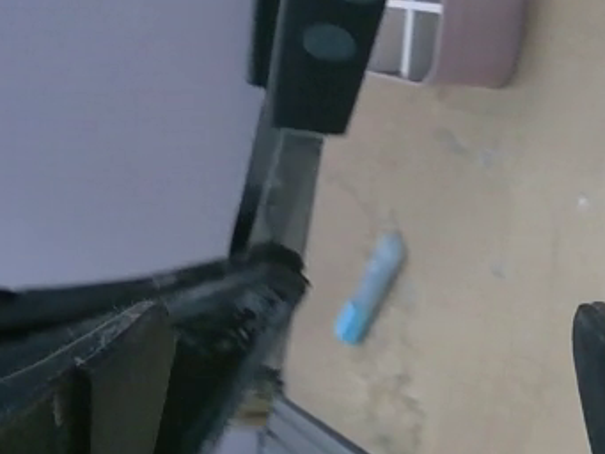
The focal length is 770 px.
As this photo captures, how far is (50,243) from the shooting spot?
0.730 metres

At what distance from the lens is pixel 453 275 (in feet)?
1.695

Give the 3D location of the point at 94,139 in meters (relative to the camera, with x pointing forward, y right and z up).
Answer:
(0.735, -0.189, 0.081)

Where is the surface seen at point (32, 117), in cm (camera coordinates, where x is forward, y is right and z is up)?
(71.1, -23.7, 9.7)

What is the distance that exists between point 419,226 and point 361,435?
0.210 meters

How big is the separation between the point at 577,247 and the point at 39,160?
49.7cm

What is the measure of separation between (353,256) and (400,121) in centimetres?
13.3

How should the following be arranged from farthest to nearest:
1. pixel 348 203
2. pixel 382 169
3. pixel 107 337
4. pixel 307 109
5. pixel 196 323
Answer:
pixel 348 203 > pixel 382 169 > pixel 196 323 > pixel 307 109 > pixel 107 337

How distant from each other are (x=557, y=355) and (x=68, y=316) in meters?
0.305

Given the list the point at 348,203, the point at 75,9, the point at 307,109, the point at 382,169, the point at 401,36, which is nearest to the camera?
the point at 307,109

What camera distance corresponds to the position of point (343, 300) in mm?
666

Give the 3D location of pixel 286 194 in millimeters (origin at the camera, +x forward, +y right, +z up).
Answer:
(203, -4, 9)

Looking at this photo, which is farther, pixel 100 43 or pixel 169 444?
pixel 100 43

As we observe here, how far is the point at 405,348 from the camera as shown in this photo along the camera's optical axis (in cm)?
57.9

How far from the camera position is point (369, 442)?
64.2 centimetres

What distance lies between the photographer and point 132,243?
2.495 ft

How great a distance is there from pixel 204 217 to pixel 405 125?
0.965ft

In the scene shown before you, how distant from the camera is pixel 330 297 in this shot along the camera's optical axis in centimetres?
68.7

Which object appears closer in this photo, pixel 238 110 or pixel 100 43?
pixel 100 43

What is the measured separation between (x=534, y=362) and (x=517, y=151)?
0.415 feet

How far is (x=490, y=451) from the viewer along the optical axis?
0.495 meters

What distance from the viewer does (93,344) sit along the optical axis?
122mm

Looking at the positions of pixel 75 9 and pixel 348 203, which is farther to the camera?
pixel 75 9
